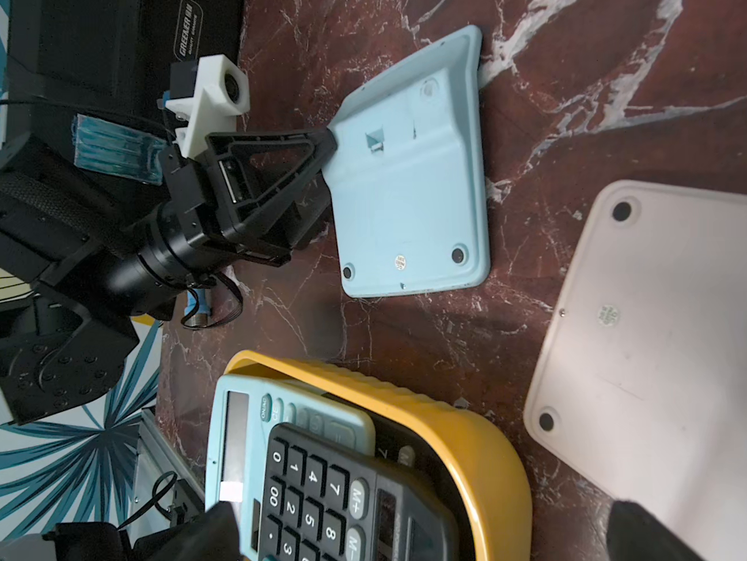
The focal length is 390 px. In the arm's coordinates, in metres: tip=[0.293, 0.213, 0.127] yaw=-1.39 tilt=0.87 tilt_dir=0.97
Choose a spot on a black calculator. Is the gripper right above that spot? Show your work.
Black calculator: at (359, 530)
Going straight down, the gripper lands at: (571, 444)
Error right in the picture ≈ -0.087 m
Error up in the picture ≈ -0.043 m
Picture right, in the arm's axes = (cos(yaw), sin(yaw)) = (cos(-1.39), sin(-1.39)) = (0.180, -0.984)
Picture up, in the arm's axes = (-sin(yaw), cos(yaw)) = (0.984, 0.180)
Move = error right × picture right + error up × picture up = -0.087 × (0.180, -0.984) + (-0.043) × (0.984, 0.180) = (-0.058, 0.078) m
Target = tip + move = (0.293, 0.213) + (-0.058, 0.078) = (0.235, 0.291) m
Distance to move = √((-0.058)² + 0.078²) = 0.097 m
Lined up (within 0.02 m)? 0.097 ≥ 0.02, so no
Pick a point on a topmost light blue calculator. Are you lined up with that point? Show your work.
Topmost light blue calculator: at (255, 403)
Going straight down, the gripper lands at: (571, 444)
Error right in the picture ≈ -0.210 m
Error up in the picture ≈ 0.001 m
Picture right, in the arm's axes = (cos(yaw), sin(yaw)) = (cos(-1.39), sin(-1.39)) = (0.180, -0.984)
Picture up, in the arm's axes = (-sin(yaw), cos(yaw)) = (0.984, 0.180)
Move = error right × picture right + error up × picture up = -0.210 × (0.180, -0.984) + 0.001 × (0.984, 0.180) = (-0.037, 0.207) m
Target = tip + move = (0.293, 0.213) + (-0.037, 0.207) = (0.256, 0.420) m
Distance to move = √((-0.037)² + 0.207²) = 0.210 m
Lined up (within 0.02 m)? 0.210 ≥ 0.02, so no
